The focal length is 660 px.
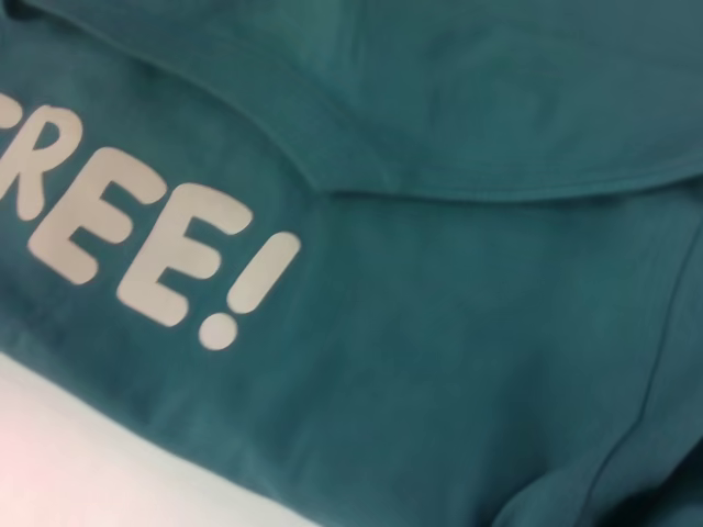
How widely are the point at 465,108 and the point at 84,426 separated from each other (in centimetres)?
18.1

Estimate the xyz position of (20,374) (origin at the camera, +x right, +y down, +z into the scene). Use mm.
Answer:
(-124, 40, 248)

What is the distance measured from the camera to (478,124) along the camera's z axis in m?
0.250

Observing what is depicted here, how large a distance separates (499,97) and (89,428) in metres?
0.193

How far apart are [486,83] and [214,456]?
16.8cm

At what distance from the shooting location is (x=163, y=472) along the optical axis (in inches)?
8.98

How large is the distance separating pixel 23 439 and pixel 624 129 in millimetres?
243

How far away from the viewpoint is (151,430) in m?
0.225

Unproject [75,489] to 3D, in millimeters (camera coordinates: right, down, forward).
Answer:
(-97, 77, 230)

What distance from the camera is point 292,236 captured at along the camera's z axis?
240mm

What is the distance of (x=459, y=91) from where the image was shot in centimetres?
25.6

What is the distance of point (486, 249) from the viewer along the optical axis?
9.23 inches

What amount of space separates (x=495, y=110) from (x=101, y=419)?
183 millimetres

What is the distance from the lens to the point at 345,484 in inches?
8.28

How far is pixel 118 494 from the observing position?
0.747 ft

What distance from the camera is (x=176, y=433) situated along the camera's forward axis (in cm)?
22.4

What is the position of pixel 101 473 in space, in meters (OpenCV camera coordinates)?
(-0.088, 0.072, 0.231)

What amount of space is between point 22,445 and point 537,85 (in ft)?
0.753
